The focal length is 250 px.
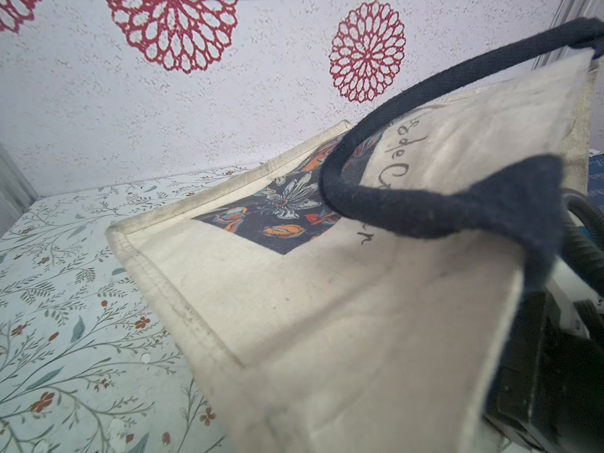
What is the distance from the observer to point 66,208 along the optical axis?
0.456 meters

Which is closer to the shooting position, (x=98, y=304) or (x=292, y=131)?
(x=98, y=304)

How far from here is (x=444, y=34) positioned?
0.529m

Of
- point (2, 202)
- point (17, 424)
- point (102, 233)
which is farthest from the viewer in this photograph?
point (2, 202)

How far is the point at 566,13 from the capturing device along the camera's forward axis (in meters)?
0.554

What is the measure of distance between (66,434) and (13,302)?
0.200m

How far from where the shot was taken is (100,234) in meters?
0.394

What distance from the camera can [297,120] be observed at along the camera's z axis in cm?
56.7

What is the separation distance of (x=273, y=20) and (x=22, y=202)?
58.4cm

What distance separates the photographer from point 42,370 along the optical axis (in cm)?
24.4

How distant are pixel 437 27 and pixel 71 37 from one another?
66.9cm

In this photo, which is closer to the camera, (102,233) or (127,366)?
(127,366)

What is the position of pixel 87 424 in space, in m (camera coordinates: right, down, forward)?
(-0.177, 0.153, 0.210)

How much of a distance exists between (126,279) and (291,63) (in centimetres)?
45.4

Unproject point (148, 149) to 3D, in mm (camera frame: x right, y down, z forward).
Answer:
(-321, -152, 531)

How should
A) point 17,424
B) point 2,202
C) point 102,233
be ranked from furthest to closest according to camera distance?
1. point 2,202
2. point 102,233
3. point 17,424

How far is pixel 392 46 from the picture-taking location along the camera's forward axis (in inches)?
20.59

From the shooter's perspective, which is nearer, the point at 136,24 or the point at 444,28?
the point at 136,24

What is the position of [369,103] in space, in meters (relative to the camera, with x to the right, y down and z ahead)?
(0.155, -0.266, 0.582)

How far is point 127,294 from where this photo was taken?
0.304 metres

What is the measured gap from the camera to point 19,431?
20.9cm

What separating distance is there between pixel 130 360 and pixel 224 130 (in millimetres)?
434

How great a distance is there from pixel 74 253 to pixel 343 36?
0.577m
